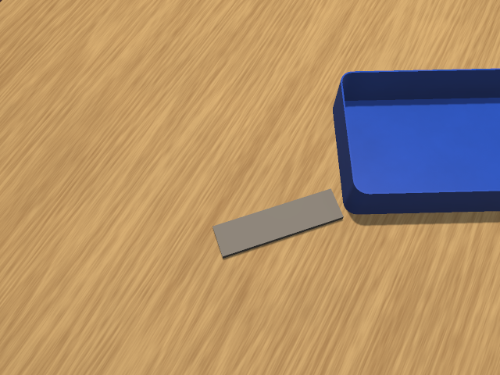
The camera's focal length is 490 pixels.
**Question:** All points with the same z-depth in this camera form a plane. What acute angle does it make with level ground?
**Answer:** around 24°

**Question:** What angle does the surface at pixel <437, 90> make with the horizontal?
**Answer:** around 90°

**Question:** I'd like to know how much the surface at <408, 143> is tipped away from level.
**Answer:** around 0°

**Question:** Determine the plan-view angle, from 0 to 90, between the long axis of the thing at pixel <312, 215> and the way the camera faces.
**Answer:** around 71°

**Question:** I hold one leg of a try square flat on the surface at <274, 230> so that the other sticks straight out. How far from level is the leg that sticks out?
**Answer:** around 90°

